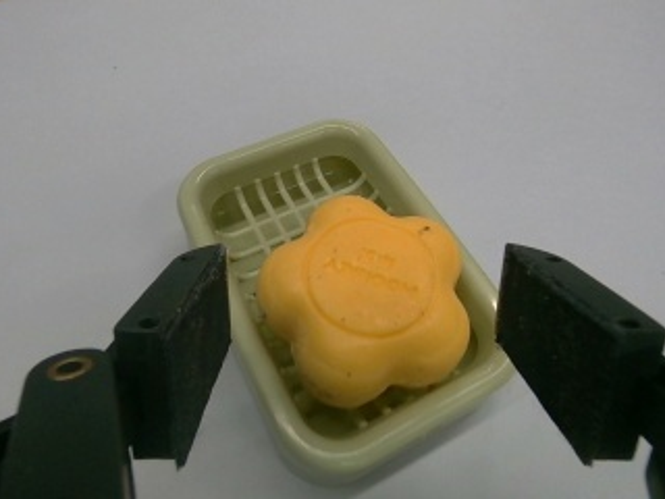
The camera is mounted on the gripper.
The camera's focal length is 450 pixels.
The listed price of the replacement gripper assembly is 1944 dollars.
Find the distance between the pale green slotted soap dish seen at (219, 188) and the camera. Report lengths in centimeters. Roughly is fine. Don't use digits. Seventeen centimetres
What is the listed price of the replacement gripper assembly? 1944 dollars.
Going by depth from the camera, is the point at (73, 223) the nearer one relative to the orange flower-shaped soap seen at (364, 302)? No
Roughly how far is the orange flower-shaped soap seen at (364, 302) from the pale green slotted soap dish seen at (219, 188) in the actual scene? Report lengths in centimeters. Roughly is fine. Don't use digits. Eight centimetres
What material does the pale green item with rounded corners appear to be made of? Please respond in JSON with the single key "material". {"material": "plastic"}
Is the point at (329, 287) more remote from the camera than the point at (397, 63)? No
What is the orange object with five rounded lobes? A bar of soap.
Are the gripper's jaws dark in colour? Yes, they are dark.
